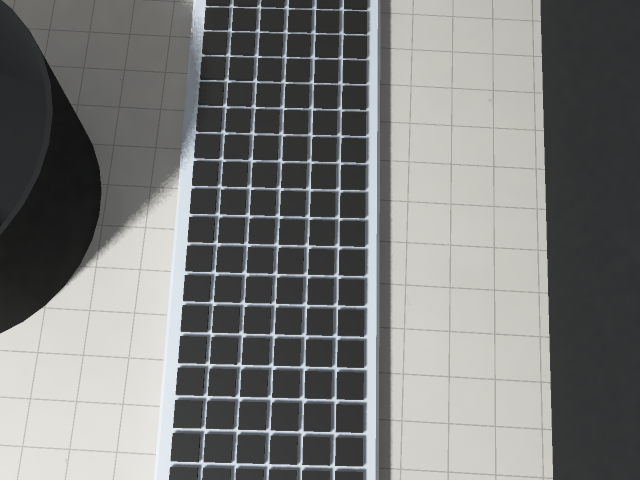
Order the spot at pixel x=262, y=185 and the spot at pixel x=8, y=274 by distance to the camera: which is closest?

The spot at pixel x=8, y=274.

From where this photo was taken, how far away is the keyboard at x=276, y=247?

About 51 cm.

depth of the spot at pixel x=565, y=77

About 51 cm.

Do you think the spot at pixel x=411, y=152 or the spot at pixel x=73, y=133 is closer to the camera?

The spot at pixel x=73, y=133.

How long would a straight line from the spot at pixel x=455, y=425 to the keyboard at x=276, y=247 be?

About 15 cm.

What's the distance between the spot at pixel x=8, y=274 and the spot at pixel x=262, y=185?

About 16 cm.

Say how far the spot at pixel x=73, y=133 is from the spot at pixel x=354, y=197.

About 17 cm.

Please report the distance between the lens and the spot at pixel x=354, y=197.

About 52 cm.

